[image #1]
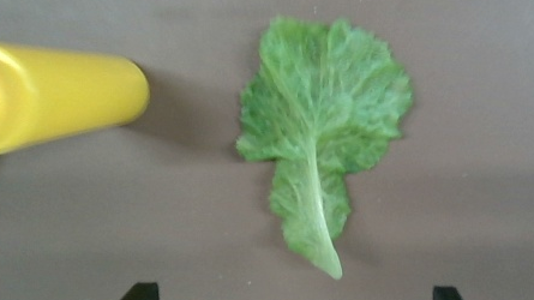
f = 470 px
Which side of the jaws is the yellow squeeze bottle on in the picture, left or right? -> left
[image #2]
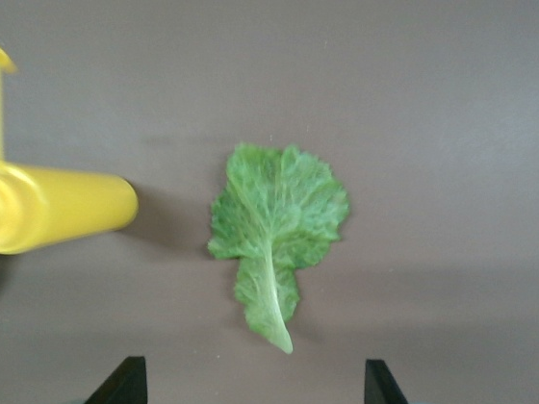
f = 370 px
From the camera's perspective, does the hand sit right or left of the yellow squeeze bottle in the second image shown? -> right
